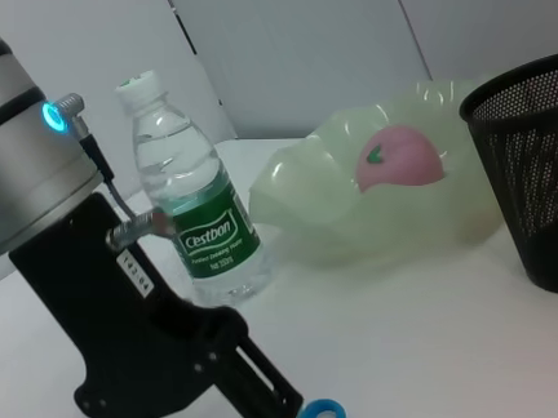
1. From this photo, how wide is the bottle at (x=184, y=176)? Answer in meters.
0.055
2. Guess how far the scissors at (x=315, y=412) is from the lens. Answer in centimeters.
40.3
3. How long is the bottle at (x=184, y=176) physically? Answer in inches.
7.0
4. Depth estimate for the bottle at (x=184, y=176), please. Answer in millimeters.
545
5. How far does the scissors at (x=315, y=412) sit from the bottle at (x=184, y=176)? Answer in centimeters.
19.8
